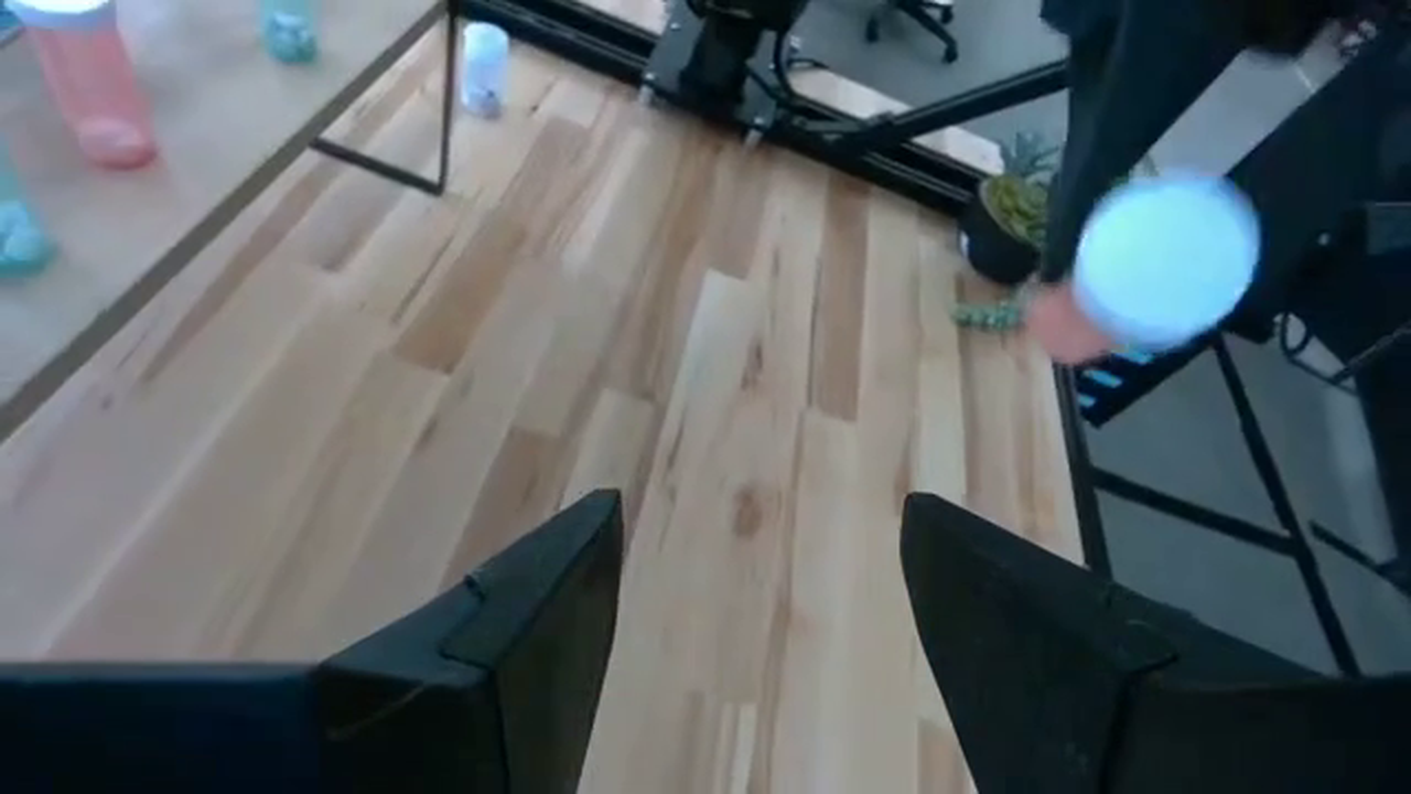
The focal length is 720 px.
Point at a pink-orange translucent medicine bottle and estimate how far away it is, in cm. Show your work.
Pixel: (111, 113)
Opposite edges: (54, 93), (127, 58)
Span in pixels = sqrt((127 - 54)^2 + (93 - 58)^2) = 81 px
True span ≈ 2.7 cm
Depth = focal length * true span / span in pixels = 720 * 2.7 / 81 = 24.0 cm
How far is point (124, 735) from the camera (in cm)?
3.4
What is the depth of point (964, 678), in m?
0.09
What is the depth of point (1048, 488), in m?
0.54
